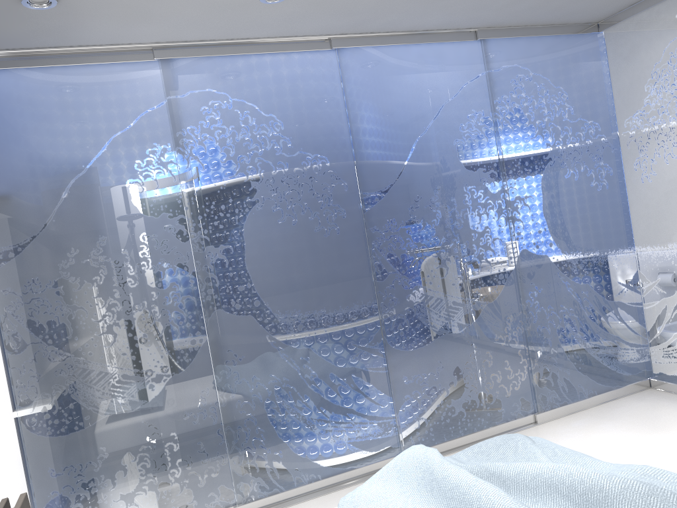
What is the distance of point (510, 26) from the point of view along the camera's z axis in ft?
13.2

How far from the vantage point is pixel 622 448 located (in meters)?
3.49

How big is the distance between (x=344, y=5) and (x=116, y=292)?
1999 mm

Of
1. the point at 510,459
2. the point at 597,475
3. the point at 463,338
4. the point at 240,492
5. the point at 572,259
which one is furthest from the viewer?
the point at 572,259

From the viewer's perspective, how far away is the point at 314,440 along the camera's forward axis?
3576 millimetres

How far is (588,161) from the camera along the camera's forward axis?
14.0 feet

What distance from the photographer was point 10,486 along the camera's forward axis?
3.06 meters

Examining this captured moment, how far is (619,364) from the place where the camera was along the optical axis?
433cm

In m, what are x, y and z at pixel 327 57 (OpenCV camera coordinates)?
(-0.07, -1.22, 3.65)

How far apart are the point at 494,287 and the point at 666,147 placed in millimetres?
1491

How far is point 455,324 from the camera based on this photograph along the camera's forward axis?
12.8 feet

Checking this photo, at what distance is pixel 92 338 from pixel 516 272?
107 inches

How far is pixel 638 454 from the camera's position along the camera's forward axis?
338cm

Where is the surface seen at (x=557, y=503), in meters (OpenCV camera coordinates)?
(0.77, 0.87, 2.05)

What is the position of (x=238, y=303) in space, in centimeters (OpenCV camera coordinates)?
(-58, 29, 343)

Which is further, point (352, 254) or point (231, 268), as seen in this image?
point (352, 254)

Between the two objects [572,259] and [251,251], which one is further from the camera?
[572,259]

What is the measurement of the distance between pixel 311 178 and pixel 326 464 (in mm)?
1756

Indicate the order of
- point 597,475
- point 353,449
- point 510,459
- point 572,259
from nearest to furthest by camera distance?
point 597,475, point 510,459, point 353,449, point 572,259

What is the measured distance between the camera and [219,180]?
3409 mm

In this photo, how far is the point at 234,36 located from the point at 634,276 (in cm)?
331

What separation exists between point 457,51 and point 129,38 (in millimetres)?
2087
